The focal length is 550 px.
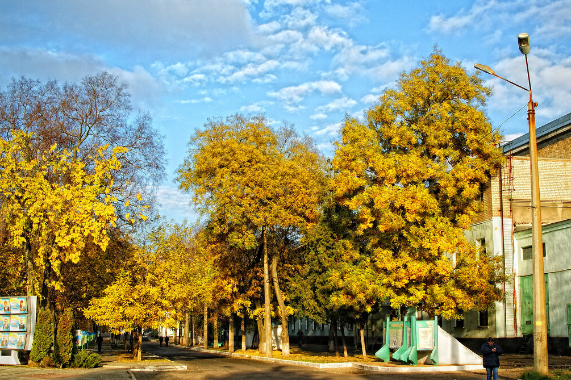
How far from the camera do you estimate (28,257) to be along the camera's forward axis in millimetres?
23617

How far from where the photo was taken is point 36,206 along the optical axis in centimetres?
2197

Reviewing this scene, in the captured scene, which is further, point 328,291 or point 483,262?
point 328,291

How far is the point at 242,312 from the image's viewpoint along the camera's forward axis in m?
39.5

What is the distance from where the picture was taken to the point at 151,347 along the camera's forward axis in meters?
65.7

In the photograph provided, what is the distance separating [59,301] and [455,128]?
28.2 meters

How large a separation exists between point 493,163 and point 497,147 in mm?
888

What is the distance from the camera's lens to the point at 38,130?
2743cm

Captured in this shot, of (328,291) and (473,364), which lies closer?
(473,364)

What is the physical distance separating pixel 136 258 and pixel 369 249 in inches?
502

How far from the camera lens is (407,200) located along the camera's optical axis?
2600 centimetres

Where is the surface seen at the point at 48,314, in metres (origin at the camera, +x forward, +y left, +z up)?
(21.39, 9.11, -4.79)

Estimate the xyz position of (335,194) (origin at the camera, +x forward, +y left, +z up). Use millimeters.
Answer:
(29400, -2671, -244)

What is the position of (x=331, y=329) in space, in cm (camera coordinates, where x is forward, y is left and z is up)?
(3849, -323, -975)

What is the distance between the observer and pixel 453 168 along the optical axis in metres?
28.2

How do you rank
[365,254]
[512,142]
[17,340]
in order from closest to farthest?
[17,340]
[365,254]
[512,142]

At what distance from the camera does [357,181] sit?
2806cm

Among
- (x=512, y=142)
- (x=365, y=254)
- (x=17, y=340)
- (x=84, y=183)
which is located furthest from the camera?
(x=512, y=142)

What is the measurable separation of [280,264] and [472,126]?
16.1 meters

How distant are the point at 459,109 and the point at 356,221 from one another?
8.21m

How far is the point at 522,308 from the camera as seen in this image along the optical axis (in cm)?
3011

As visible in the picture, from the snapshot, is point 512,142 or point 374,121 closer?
point 374,121

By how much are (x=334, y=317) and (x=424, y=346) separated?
1093 cm
